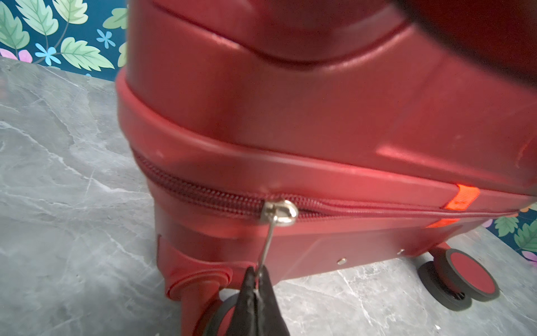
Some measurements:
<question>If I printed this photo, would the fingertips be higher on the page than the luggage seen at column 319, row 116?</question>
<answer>No.</answer>
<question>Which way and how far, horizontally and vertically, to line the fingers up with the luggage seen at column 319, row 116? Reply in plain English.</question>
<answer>2.2 cm to the right and 7.4 cm up should do it.</answer>
